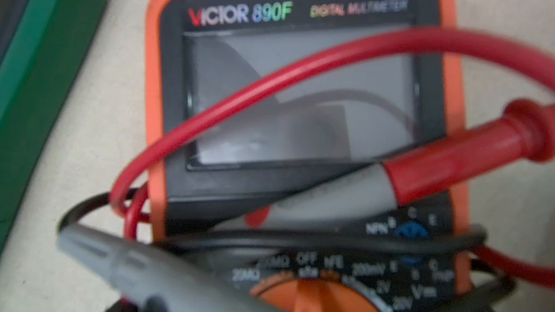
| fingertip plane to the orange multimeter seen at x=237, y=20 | 1 centimeter |
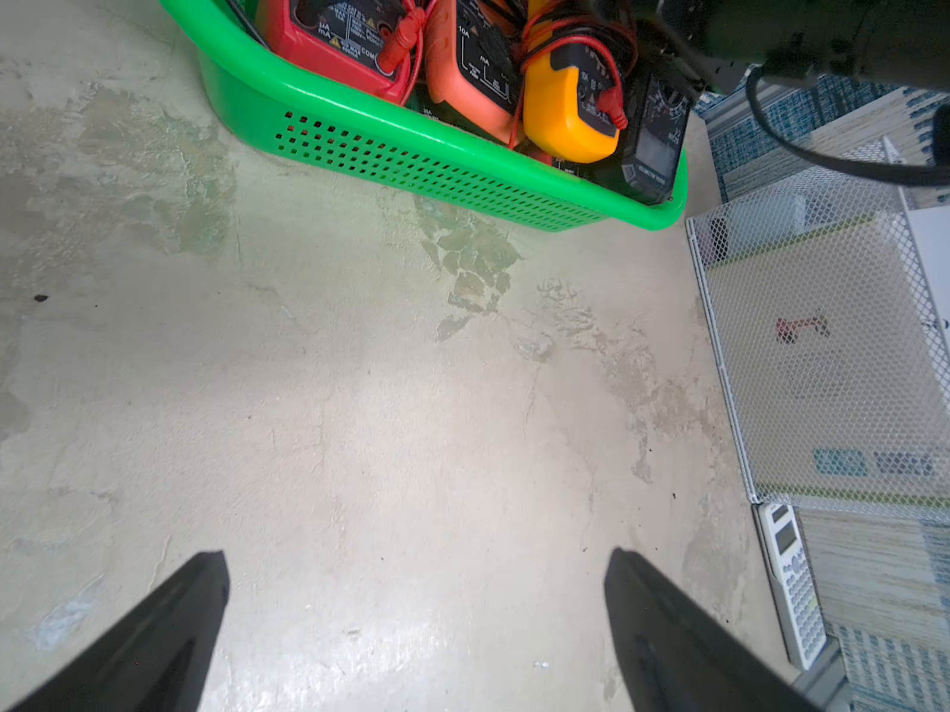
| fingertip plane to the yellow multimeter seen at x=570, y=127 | 18 centimeters |
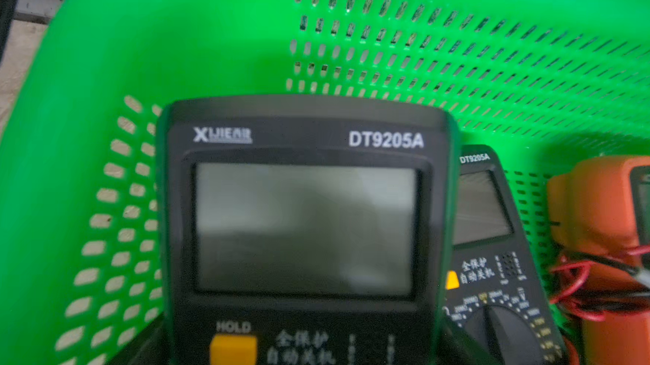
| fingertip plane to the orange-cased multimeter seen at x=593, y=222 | 5 centimeters |
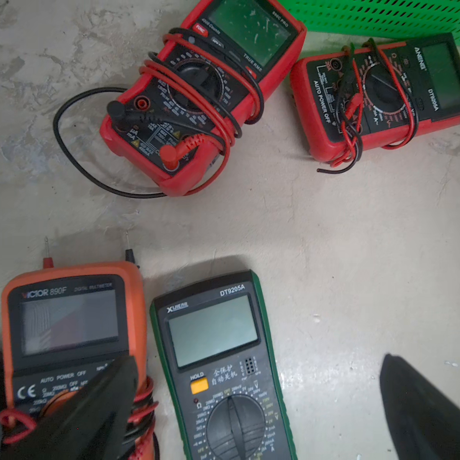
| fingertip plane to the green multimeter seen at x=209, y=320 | 8 centimeters |
